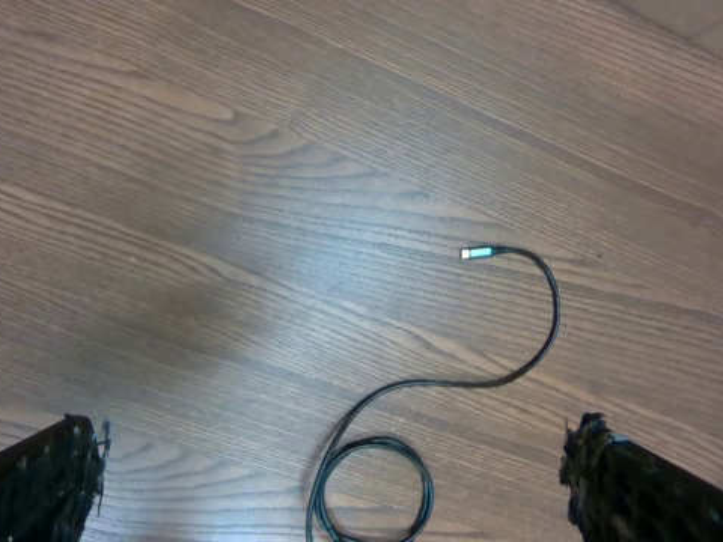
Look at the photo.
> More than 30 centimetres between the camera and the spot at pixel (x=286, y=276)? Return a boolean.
true
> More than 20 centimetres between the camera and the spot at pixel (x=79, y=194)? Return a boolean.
true
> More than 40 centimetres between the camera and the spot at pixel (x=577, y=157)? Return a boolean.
true
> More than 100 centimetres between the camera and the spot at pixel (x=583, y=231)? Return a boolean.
false
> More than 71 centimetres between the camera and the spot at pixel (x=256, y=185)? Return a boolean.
false
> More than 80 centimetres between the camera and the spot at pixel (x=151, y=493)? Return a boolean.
false
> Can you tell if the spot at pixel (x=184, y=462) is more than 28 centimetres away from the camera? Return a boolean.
true
